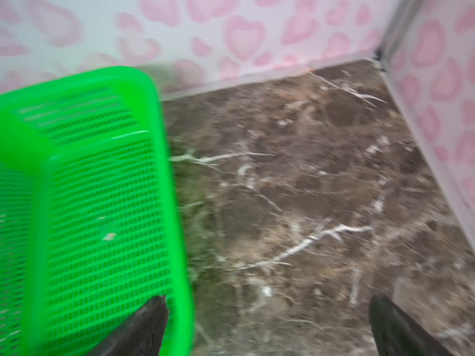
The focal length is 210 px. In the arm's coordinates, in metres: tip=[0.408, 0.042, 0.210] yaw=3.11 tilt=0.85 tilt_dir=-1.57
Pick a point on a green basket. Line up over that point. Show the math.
Green basket: pixel (98, 78)
Going straight down, the gripper lands at: (270, 288)
Offset right in the picture: about -0.235 m
Offset up in the picture: about 0.255 m
Picture right, in the arm's axes = (cos(yaw), sin(yaw)) = (cos(3.11), sin(3.11)) = (-1.000, 0.032)
Picture up, in the arm's axes = (-sin(yaw), cos(yaw)) = (-0.032, -1.000)
Move = offset right * picture right + offset up * picture up = -0.235 * (-1.000, 0.032) + 0.255 * (-0.032, -1.000) = (0.227, -0.263) m
New position = tip + move = (0.408, 0.042) + (0.227, -0.263) = (0.635, -0.221) m
Distance to move = sqrt(0.227^2 + (-0.263)^2) = 0.347 m
Lined up to begin with (within 0.02 m)? 0.347 >= 0.02, so no
